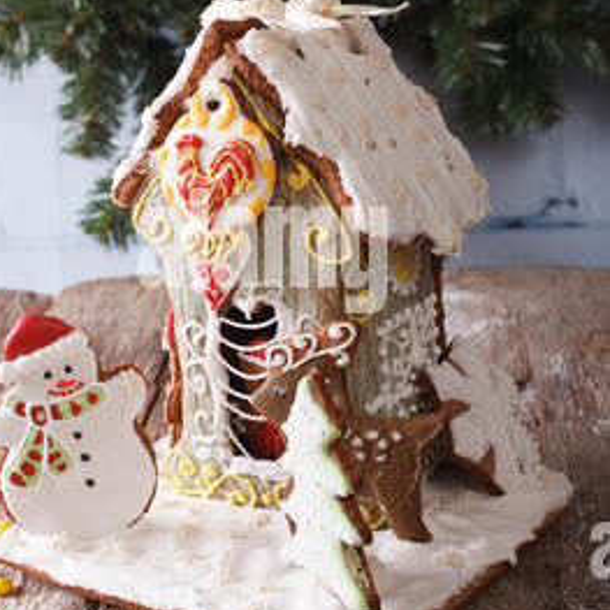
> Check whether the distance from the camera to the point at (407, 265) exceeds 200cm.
no
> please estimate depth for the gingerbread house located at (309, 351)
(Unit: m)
approximately 0.851m
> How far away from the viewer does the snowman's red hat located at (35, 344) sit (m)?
approximately 0.893m
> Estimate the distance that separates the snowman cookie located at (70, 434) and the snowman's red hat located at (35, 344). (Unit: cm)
approximately 4.4cm
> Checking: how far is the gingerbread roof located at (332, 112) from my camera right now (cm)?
approximately 88.7cm
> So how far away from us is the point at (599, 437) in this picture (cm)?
approximately 102.7cm
